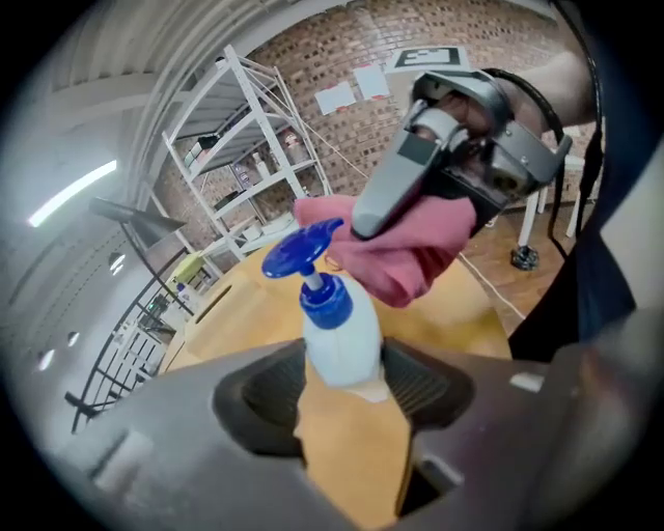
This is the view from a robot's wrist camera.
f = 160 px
* **farther from lens, the spot at (297, 169) or the soap dispenser at pixel (342, 335):** The spot at (297, 169)
* **distance camera to the spot at (222, 333):** 28 cm
* **the spot at (202, 261)–the soap dispenser at pixel (342, 335) distance:** 254 cm
* **depth reading for the spot at (324, 295):** 8 cm
* **extra depth of the spot at (323, 126) over the spot at (269, 304):** 69 cm
* **foreground pick, the spot at (202, 261) vs the spot at (243, 260):** The spot at (243, 260)
* **direct distance the spot at (324, 295)–the spot at (222, 333):** 35 cm
* **spatial distance the spot at (323, 126) to the spot at (297, 169):** 48 cm
